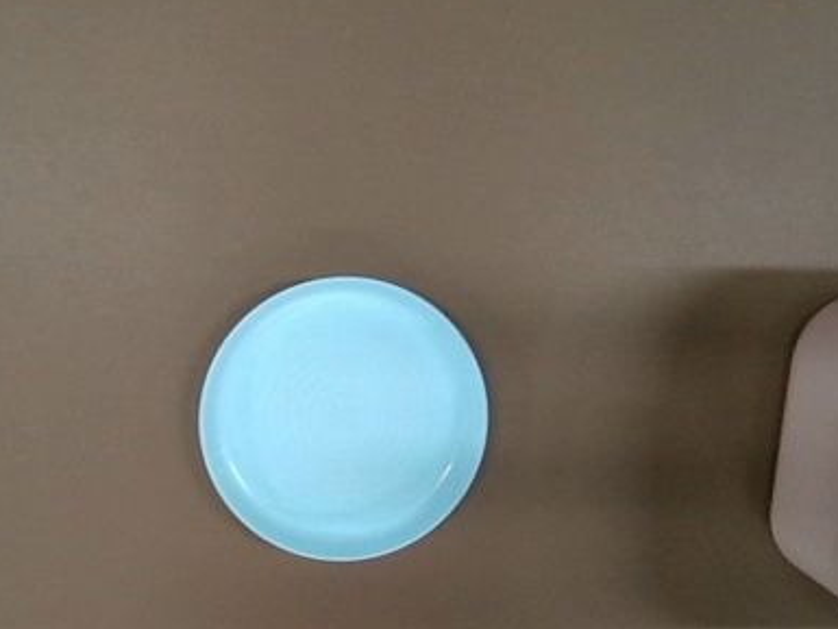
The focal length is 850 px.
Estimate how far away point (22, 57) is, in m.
0.504
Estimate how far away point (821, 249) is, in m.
0.564
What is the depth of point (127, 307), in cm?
53.8
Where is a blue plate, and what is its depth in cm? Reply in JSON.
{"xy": [344, 399], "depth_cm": 55.7}
